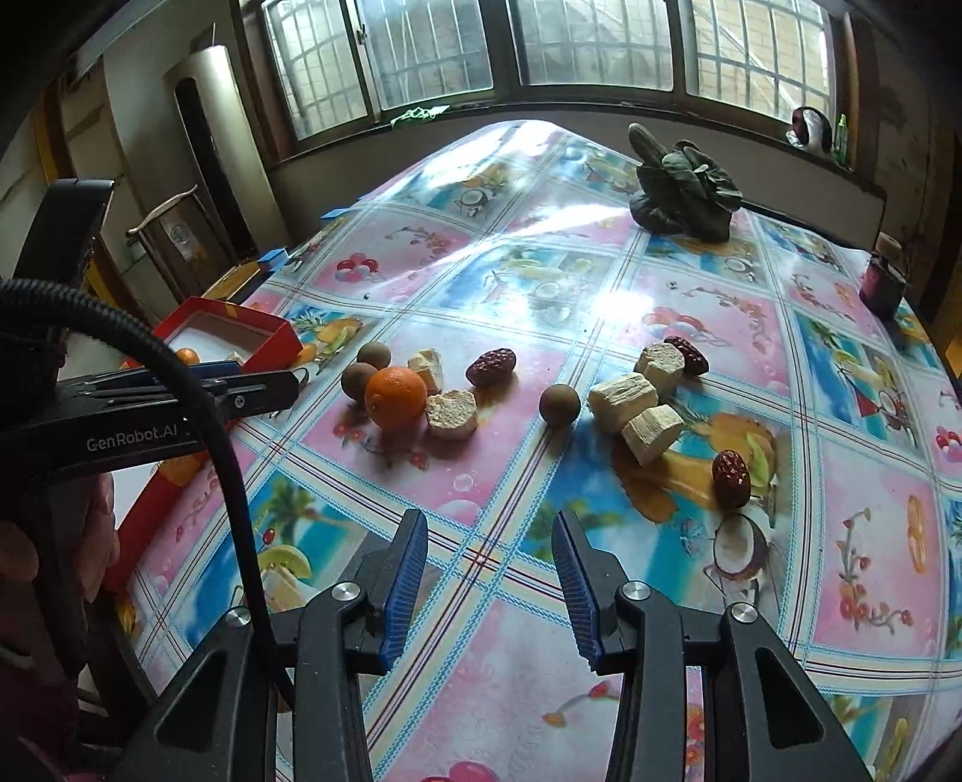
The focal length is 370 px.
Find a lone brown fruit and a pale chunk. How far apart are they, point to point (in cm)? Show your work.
Lone brown fruit: pixel (559, 404), depth ~ 17.9 cm
Pale chunk: pixel (453, 414), depth ~ 19.0 cm
Difference in the image plane ~ 5.3 cm
Depth difference = 19.0 - 17.9 = 1.1 cm
Total distance = sqrt(difference in the image plane**2 + depth difference**2) = sqrt(5.3**2 + 1.1**2) = 5.4 cm
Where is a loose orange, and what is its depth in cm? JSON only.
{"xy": [396, 397], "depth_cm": 18.3}
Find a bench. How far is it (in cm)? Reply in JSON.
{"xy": [601, 693], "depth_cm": 11.0}
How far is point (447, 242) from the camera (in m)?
0.347
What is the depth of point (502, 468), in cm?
18.1
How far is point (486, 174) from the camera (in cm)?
38.2
